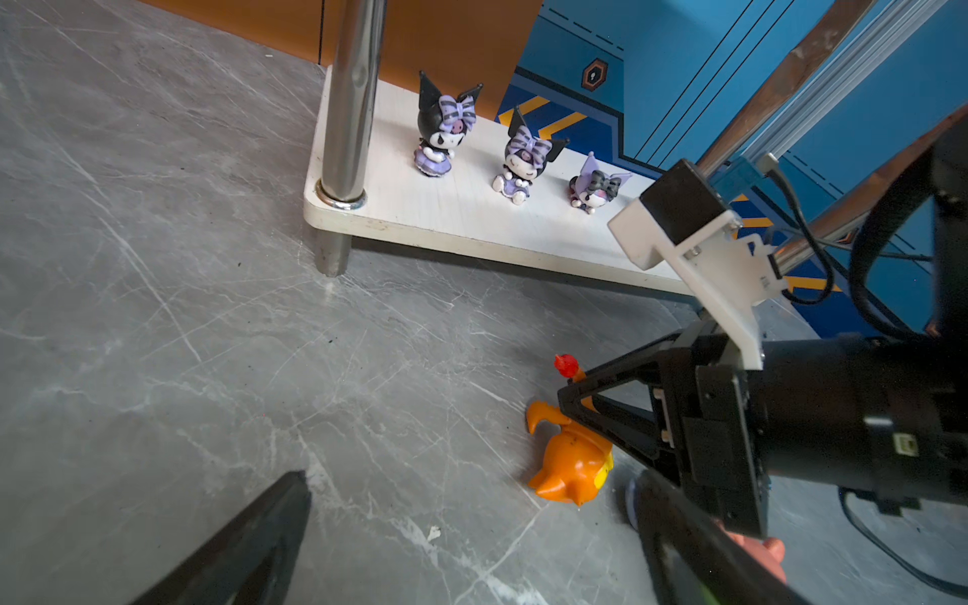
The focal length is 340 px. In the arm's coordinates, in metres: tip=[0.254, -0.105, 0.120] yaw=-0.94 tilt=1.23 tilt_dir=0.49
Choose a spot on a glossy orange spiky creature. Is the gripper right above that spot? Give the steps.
Glossy orange spiky creature: at (569, 480)
Where the gripper would land: (381, 553)
Error right in the picture ≈ 0.097 m
Error up in the picture ≈ 0.032 m
Picture right, in the arm's axes = (cos(yaw), sin(yaw)) = (cos(-0.94), sin(-0.94)) = (0.590, -0.808)
Picture up, in the arm's axes = (-sin(yaw), cos(yaw)) = (0.808, 0.590)
Move = error right × picture right + error up × picture up = 0.097 × (0.590, -0.808) + 0.032 × (0.808, 0.590) = (0.083, -0.059) m
Goal = tip + move = (0.254, -0.105) + (0.083, -0.059) = (0.337, -0.164) m
Distance to move = √(0.083² + (-0.059)²) = 0.102 m
Lined up (within 0.02 m)? 0.102 ≥ 0.02, so no
